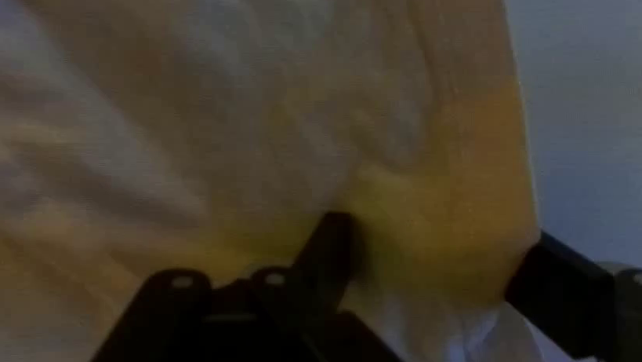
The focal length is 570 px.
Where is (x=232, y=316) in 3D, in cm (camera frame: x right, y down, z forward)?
(-1.7, 2.6, 11.1)

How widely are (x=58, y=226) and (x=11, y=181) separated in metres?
0.018

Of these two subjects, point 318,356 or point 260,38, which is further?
point 260,38

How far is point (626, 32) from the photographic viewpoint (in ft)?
0.478

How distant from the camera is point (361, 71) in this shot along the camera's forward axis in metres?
0.150

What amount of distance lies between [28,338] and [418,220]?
12.4 centimetres

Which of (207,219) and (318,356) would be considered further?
(207,219)

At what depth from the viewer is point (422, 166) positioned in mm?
157

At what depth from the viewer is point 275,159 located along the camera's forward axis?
0.518 ft

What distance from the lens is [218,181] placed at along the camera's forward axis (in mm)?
162

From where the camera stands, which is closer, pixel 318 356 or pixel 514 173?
pixel 318 356

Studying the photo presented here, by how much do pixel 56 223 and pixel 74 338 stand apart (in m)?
0.038

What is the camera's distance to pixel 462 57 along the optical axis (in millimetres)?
148

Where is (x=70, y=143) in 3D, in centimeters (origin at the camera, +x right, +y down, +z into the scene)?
(-6.8, -1.0, 15.6)

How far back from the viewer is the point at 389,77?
0.493 ft

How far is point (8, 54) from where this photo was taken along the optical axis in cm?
14.9

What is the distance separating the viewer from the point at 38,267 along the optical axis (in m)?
0.172

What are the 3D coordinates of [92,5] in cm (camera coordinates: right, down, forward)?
(-5.9, -4.5, 14.7)

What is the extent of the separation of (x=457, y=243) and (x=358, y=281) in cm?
3.1

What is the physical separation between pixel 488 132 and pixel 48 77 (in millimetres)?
118

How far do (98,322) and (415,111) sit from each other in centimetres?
11.3
